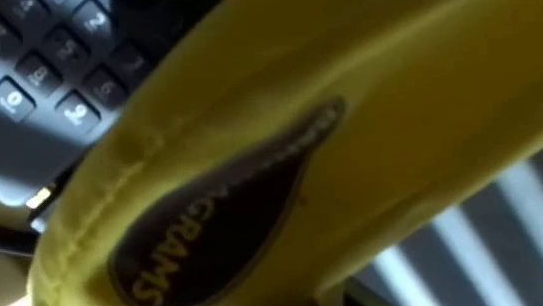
Prompt: Distance, the keypad handset at (53, 52) to the banana purse at (393, 82)?
Response: 3.2 inches.

Prompt: Distance, the spot at (503, 69) to the spot at (127, 292)?
Response: 3.3 inches.

Prompt: Distance, the spot at (307, 137) to the spot at (173, 81)?
Response: 1.1 inches.

Prompt: Distance, the spot at (87, 91) to the spot at (410, 273)?
Response: 4.2 inches.

Prompt: What's the z-distance of the keypad handset at (53, 52) from the camera?
Response: 6.8 inches.

Prompt: Is the spot at (307, 137) less than 3 inches away from where the picture was taken?
Response: No.

Prompt: In terms of distance from the camera, does the banana purse at (393, 82) exceed the spot at (410, 273)?
Response: No.

Prompt: What is the depth value of the spot at (503, 69)?
Response: 5.8 inches.

